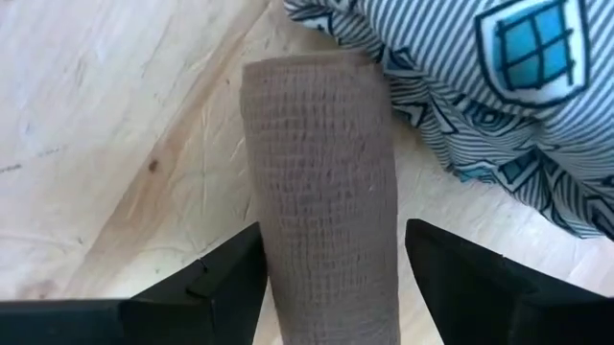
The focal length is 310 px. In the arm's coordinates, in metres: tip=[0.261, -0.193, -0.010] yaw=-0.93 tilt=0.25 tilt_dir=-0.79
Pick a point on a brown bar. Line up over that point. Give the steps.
Brown bar: at (321, 182)
Going straight down, the gripper lands at: (338, 229)
Gap right in the picture ≈ -0.011 m
Gap up in the picture ≈ 0.025 m
Picture right, in the arm's axes = (cos(yaw), sin(yaw)) = (cos(-0.93), sin(-0.93)) = (0.598, -0.802)
Picture up, in the arm's axes = (-sin(yaw), cos(yaw)) = (0.802, 0.598)
Move = gap right · picture right + gap up · picture up = -0.011 · (0.598, -0.802) + 0.025 · (0.802, 0.598) = (0.013, 0.024) m
New position = tip + move = (0.261, -0.193) + (0.013, 0.024) = (0.274, -0.169) m
Distance to move = √(0.013² + 0.024²) = 0.027 m
Lined up before moving (within 0.02 m)? 0.027 ≥ 0.02, so no
